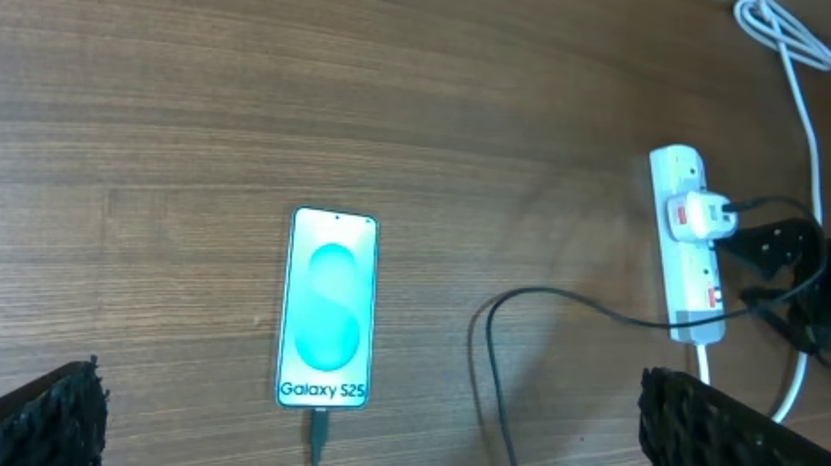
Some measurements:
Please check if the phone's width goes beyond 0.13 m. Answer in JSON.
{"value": false}
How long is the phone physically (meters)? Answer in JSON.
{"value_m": 0.145}
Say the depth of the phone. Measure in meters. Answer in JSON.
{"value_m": 0.448}
